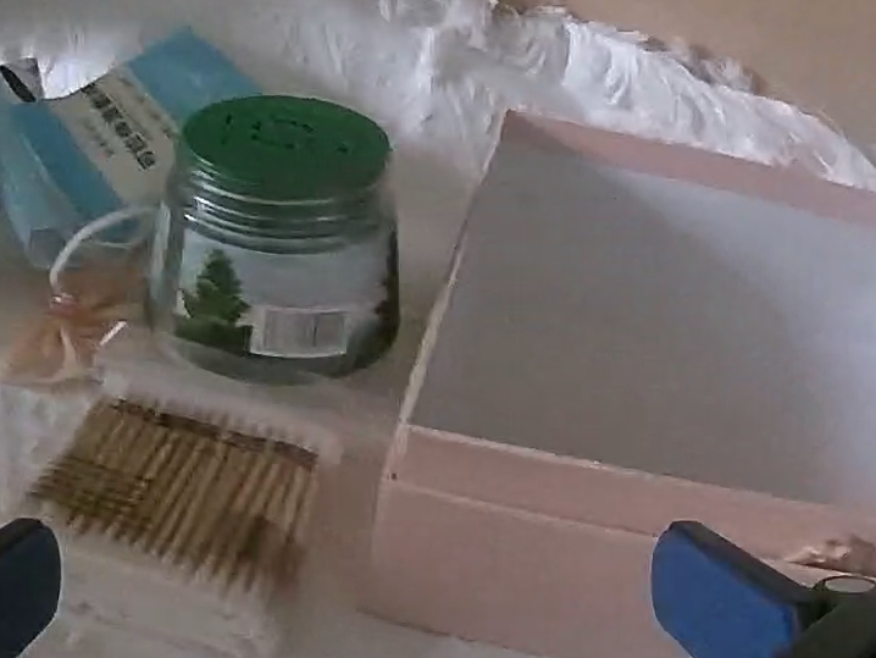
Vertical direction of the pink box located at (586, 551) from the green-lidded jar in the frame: down
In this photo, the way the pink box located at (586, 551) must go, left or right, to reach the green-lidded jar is left.
